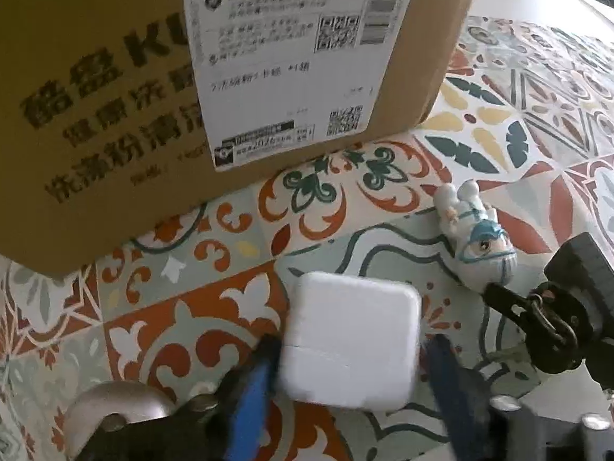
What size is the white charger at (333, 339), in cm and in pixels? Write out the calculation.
Actual span ≈ 4.3 cm
Edge pixels: (285, 333), (418, 350)
Span in the image = √((418 − 285)² + (350 − 333)²) = 134 px
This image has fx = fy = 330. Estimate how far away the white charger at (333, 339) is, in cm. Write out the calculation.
Depth = focal length × actual span ÷ span in the image = 330 × 4.3 ÷ 134 = 10.6 cm
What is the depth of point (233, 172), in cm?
13.6
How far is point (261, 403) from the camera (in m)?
0.088
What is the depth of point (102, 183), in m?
0.095
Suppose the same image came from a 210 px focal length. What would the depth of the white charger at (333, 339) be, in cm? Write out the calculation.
Depth = focal length × actual span ÷ span in the image = 210 × 4.3 ÷ 134 = 6.7 cm
